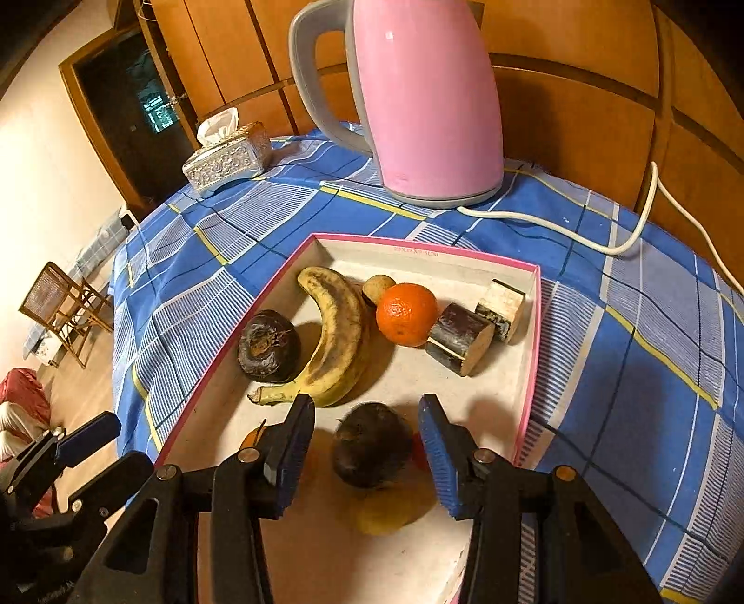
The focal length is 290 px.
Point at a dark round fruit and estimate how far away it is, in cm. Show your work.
Position in the image: (269, 340)
Endpoints: (263, 382), (275, 311)
Apparent span = sqrt((275 - 263)^2 + (382 - 311)^2) = 72 px
Real span: about 4.8 cm
Distance = focal length * real span / apparent span = 290 * 4.8 / 72 = 19.3 cm
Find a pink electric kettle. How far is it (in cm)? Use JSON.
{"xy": [424, 131], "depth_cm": 20.5}
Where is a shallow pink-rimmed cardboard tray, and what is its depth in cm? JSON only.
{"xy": [319, 558], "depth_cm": 11.5}
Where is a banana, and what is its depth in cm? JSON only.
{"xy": [337, 364], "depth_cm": 16.0}
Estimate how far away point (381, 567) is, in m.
0.108
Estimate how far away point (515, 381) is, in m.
0.151
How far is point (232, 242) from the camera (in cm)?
33.5
